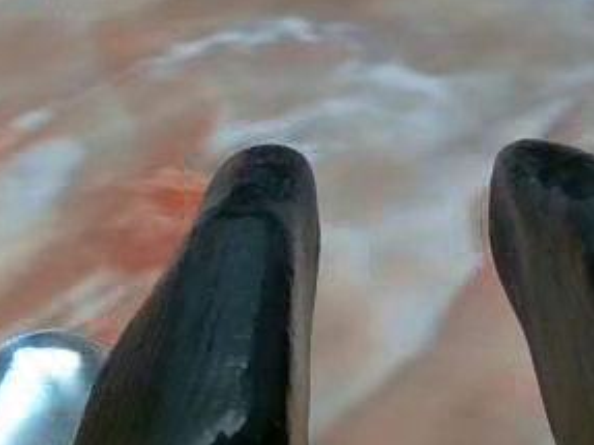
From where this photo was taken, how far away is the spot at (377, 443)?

6.8 inches

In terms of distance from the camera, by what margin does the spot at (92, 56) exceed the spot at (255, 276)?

10.1 inches

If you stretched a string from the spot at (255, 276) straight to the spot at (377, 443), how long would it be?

4.4 inches

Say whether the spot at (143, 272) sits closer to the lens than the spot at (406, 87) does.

yep

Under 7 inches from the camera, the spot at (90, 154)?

nope

